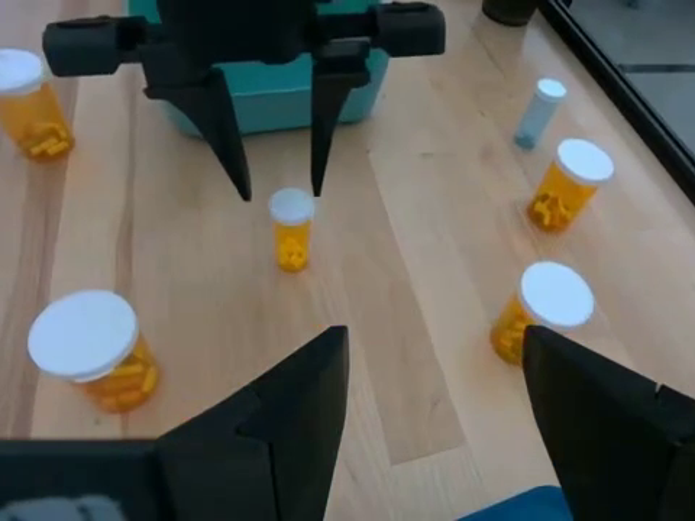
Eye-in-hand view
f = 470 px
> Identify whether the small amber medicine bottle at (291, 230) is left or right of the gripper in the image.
From what I can see, left.
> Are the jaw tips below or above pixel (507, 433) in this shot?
In the shot, the jaw tips are above pixel (507, 433).
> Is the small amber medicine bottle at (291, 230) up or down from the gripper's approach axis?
You'd move down.
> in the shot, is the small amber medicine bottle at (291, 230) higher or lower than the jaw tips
The small amber medicine bottle at (291, 230) is higher in the shot.
